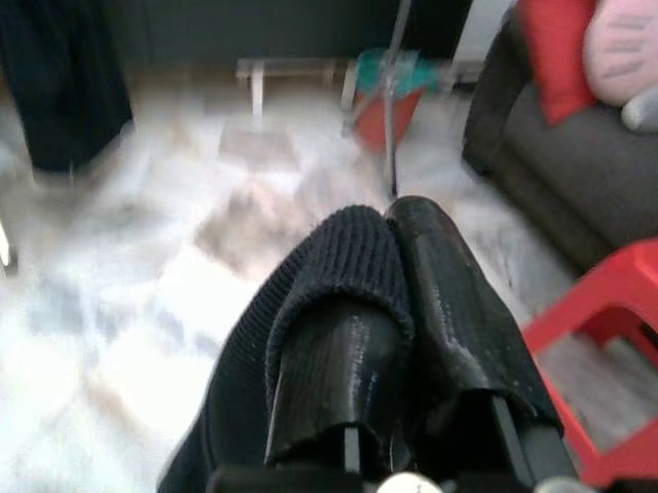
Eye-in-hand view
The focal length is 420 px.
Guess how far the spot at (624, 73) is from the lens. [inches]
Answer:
35.4
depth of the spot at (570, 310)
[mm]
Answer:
780
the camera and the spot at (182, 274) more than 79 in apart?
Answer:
no
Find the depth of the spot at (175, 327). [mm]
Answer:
918
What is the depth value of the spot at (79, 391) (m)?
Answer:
0.801
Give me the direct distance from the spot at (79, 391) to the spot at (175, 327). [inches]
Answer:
8.4
